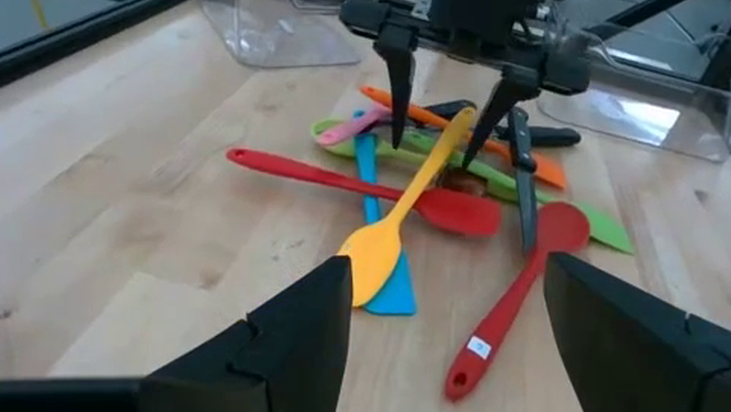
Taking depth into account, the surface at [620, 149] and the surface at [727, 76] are 24.6 cm apart.
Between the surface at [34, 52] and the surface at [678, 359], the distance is 53.2 cm.
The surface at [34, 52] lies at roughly 44.6 cm from the camera.
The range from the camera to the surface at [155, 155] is 38.6 cm.
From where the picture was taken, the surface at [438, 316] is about 30.7 cm away.
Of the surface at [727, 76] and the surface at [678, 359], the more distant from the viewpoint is the surface at [727, 76].
